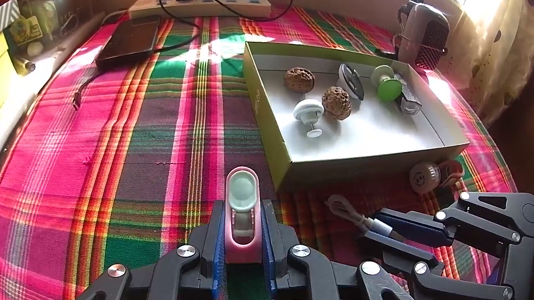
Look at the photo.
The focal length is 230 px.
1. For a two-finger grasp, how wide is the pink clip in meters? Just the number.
0.017
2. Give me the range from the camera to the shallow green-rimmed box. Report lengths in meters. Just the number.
0.191
